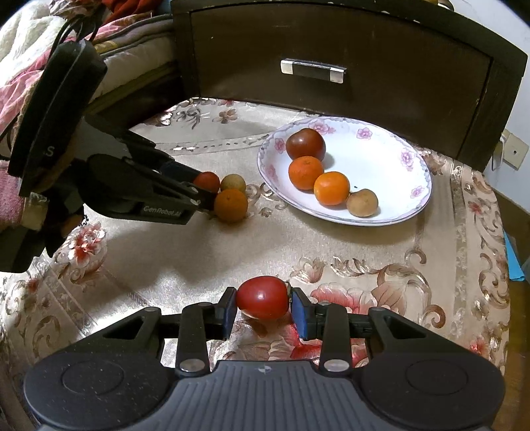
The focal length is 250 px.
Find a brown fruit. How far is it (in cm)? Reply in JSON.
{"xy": [306, 143], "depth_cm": 23.5}
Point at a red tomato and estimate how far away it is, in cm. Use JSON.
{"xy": [262, 297], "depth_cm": 12.8}
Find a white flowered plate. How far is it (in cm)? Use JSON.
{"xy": [376, 160], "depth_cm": 25.6}
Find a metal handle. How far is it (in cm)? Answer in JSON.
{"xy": [311, 69], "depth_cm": 26.3}
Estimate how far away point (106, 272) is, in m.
0.195
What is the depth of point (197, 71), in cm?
36.1
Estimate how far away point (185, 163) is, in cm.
28.6
